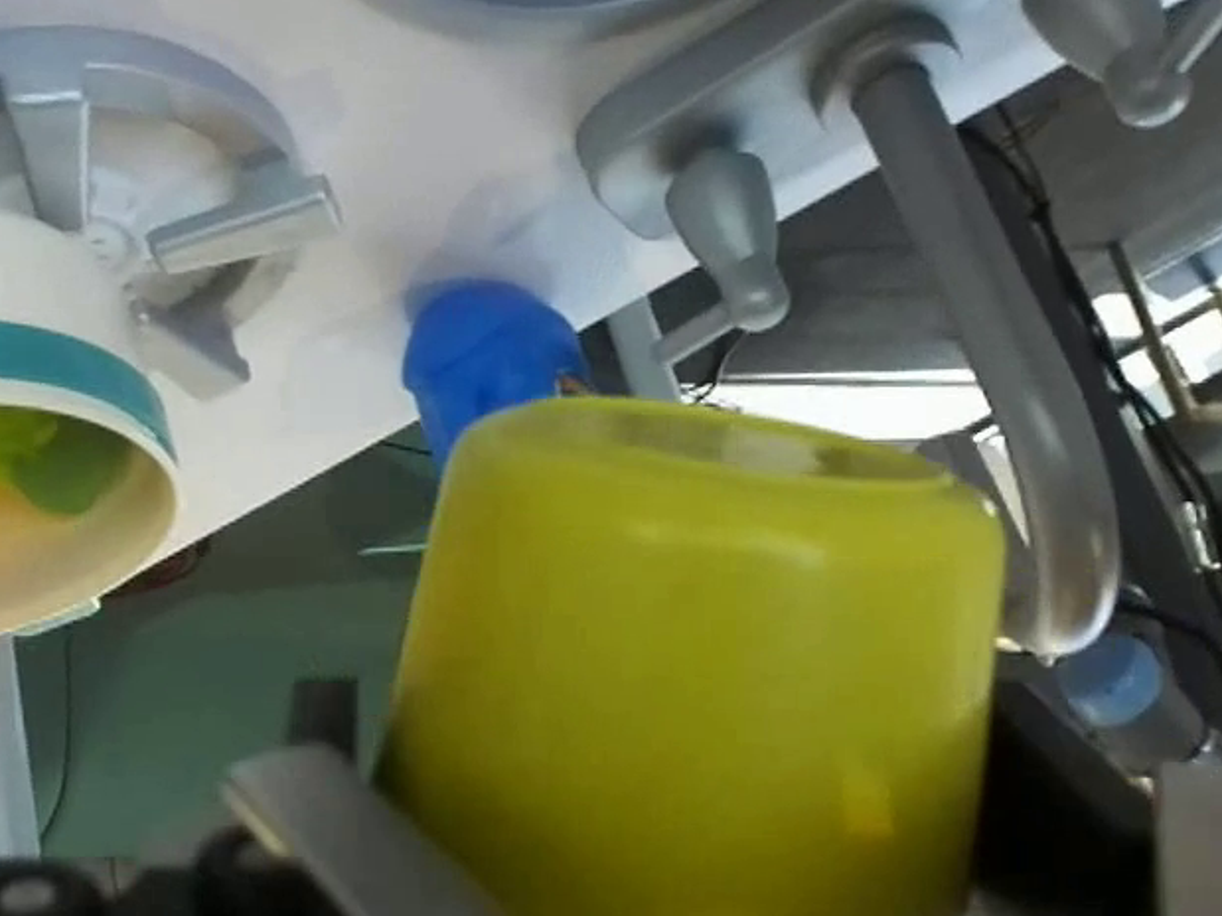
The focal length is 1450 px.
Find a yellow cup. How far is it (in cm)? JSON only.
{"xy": [709, 597], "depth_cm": 11.8}
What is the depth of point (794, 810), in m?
0.119
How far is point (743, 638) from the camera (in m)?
0.118
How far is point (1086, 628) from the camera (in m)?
0.342
